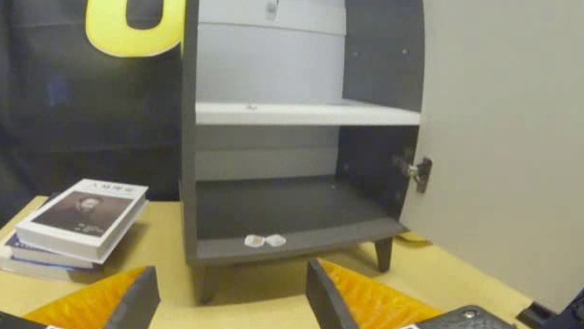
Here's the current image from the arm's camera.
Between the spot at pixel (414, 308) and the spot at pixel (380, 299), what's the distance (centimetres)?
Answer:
Approx. 1.6 cm.
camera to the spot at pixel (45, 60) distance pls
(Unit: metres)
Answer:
Approx. 0.418 m.
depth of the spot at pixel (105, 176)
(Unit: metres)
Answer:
Approx. 0.544 m.
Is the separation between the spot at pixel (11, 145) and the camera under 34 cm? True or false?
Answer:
False.
